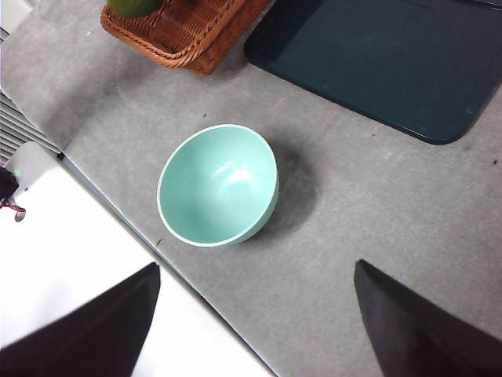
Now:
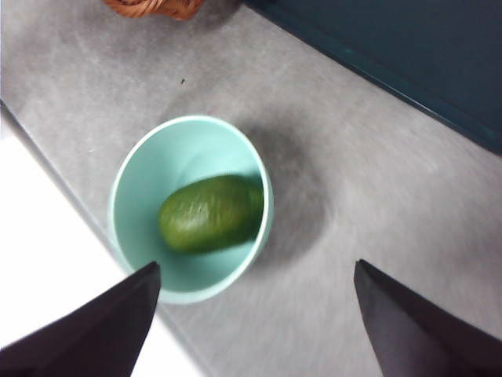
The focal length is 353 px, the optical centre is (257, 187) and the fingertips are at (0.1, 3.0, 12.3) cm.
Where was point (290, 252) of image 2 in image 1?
[291, 224]
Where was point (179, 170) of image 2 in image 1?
[205, 174]
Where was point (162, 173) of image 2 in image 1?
[193, 177]
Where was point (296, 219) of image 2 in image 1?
[295, 200]
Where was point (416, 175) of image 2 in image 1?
[376, 161]
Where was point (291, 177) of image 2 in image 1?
[289, 172]
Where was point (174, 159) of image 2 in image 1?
[201, 165]
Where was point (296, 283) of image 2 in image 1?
[297, 244]
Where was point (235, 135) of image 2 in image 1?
[252, 135]
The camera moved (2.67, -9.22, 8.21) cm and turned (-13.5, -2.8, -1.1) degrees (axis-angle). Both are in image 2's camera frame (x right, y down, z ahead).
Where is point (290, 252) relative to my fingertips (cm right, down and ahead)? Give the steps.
In image 1: (291, 224)
Lens distortion: small
Corrected for the turn = (291, 224) rotated by (13.5, 2.8, 1.1) degrees = (309, 141)
Disparity in y = 141 - 252 = -111 px
Pixels from centre = 141 - 187 = -46 px
Depth = (focal length * move down - pixels from centre * move ahead) / disparity = (353 * (-9.22) - (-46) * 8.21) / (-111) = (-3254.66 - (-377.66)) / (-111) = -2877 / (-111) = 25.9 cm
Right of the camera = (x - centre x) * depth / focal length = (290 - 257) * 25.9 / 353 = 2.4 cm
Down from the camera = (y - centre y) * depth / focal length = (252 - 187) * 25.9 / 353 = 4.8 cm
Offset = (right, down, depth) - fingertips = (2.4, 4.8, 25.9) - (0.1, 3.0, 12.3) = (2.3, 1.8, 13.6) cm
Between the fingers? no
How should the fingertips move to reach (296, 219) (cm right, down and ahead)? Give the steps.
In image 1: (295, 200)
Lens distortion: small
Corrected for the turn = (295, 200) rotated by (13.5, 2.8, 1.1) degrees = (314, 117)
Disparity in y = 117 - 219 = -102 px
Pixels from centre = 117 - 187 = -70 px
Depth = (focal length * move down - pixels from centre * move ahead) / disparity = (353 * (-9.22) - (-70) * 8.21) / (-102) = (-3254.66 - (-574.7)) / (-102) = -2679.96 / (-102) = 26.3 cm
Right of the camera = (x - centre x) * depth / focal length = (296 - 257) * 26.3 / 353 = 2.9 cm
Down from the camera = (y - centre y) * depth / focal length = (219 - 187) * 26.3 / 353 = 2.4 cm
Offset = (right, down, depth) - fingertips = (2.9, 2.4, 26.3) - (0.1, 3.0, 12.3) = (2.8, -0.6, 14.0) cm
Between the fingers? no
